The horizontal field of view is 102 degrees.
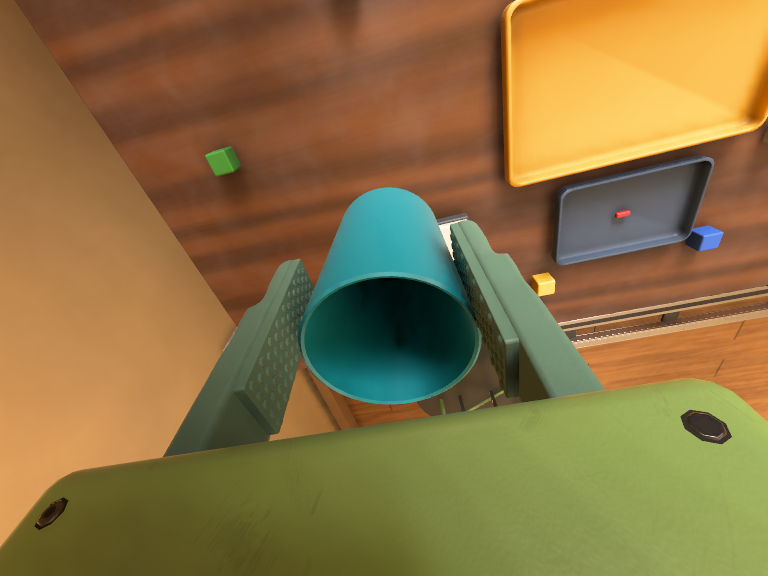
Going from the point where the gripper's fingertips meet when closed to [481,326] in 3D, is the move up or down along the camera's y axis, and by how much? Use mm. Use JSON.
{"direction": "down", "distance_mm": 27}

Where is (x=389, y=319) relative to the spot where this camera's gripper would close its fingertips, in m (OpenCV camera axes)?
(0.005, 0.033, 0.032)

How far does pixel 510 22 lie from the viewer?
0.234 meters

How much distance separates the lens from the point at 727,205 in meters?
0.333

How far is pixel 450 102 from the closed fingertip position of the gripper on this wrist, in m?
0.209

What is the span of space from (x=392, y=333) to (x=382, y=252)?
0.228ft

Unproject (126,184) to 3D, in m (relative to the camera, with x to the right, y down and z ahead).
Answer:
(-0.584, -0.235, 0.707)

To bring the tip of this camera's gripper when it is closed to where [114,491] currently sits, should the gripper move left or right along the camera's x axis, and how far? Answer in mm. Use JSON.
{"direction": "left", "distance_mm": 41}

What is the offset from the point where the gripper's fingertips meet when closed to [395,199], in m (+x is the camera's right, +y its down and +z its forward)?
(0.008, -0.031, 0.016)

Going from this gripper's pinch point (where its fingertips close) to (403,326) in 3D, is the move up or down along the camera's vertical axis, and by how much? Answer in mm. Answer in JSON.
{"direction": "down", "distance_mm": 36}

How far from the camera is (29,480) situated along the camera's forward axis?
45.0 centimetres

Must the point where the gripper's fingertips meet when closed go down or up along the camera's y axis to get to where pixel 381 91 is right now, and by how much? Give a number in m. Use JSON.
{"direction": "up", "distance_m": 0.157}

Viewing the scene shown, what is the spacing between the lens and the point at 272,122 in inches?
11.24

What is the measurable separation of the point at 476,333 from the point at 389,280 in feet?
0.339

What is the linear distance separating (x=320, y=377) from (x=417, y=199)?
0.108 meters

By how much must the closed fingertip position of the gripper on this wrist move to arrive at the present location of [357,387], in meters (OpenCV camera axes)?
(-0.009, 0.059, -0.009)

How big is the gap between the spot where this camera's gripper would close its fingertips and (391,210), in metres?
0.022

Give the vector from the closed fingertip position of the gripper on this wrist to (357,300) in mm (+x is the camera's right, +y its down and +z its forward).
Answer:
(-13, 22, 36)

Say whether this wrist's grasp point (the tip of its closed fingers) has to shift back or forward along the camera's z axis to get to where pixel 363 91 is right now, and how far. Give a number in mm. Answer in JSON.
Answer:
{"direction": "forward", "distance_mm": 127}

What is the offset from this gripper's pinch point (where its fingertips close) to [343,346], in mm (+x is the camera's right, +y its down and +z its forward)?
(-17, 43, 3)
